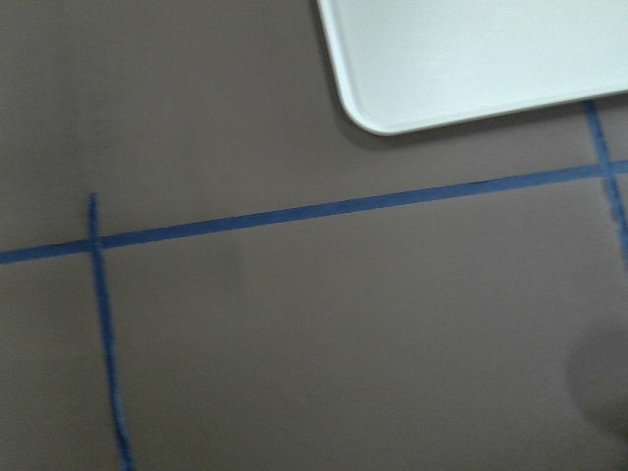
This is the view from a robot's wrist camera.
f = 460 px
### What distance is there between the spot at pixel (409, 126) and the spot at pixel (393, 261) in cm? Answer in JSON.
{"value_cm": 10.3}

### depth of the spot at pixel (586, 324)
(in cm) Answer in JSON.
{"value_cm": 33.7}

### Is the spot at pixel (393, 261) in excess of 57 cm from the lens? Answer in JSON.
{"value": false}

### i need the depth for the spot at pixel (282, 330)
(in cm) Answer in JSON.
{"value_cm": 34.3}

### What's the length of the vector from the spot at pixel (586, 324) to the spot at pixel (368, 432) in cm? Answer in JSON.
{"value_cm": 17.9}

### From where this photo was taken, how far away is the spot at pixel (368, 432) in cm? Answer in JSON.
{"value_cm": 33.3}

### I'd like the distance from the camera to the spot at pixel (457, 62). (in cm) Answer in JSON.
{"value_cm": 36.1}

